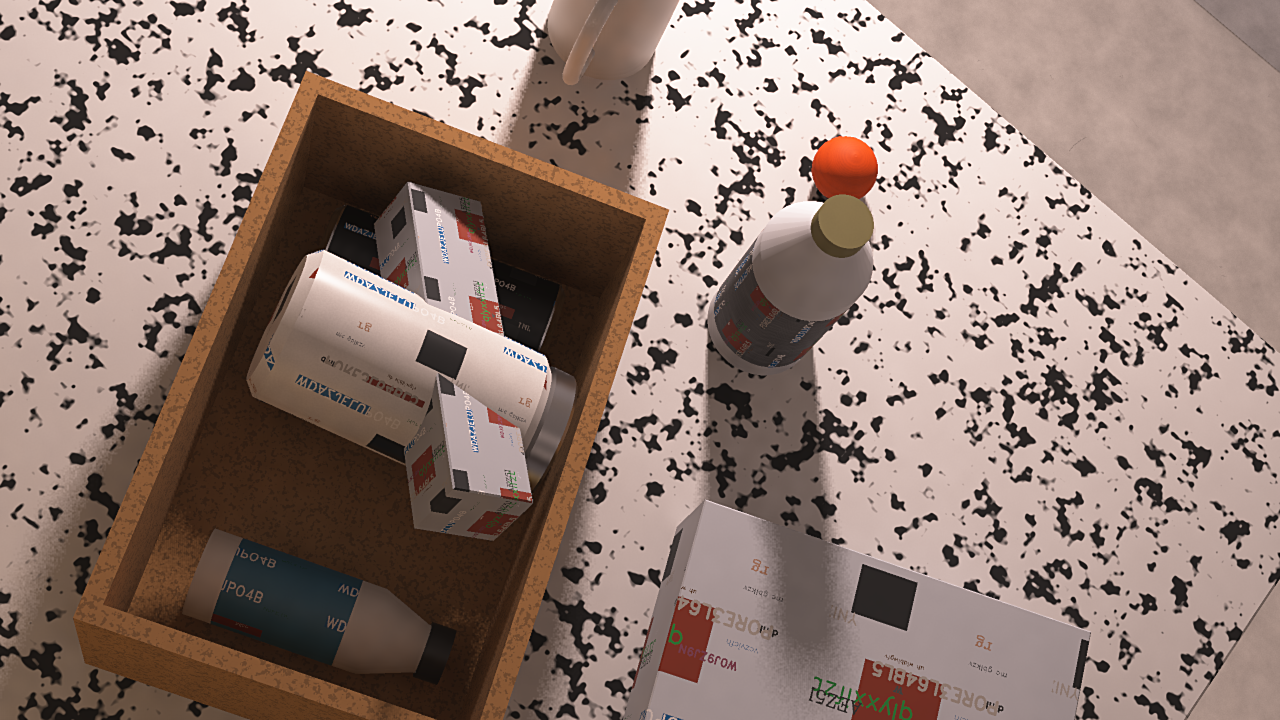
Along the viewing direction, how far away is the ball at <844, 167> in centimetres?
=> 111.1 cm
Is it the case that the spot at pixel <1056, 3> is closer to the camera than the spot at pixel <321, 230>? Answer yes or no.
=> No
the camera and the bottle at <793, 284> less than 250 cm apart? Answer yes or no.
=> Yes
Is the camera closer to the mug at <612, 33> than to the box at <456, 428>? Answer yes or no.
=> No
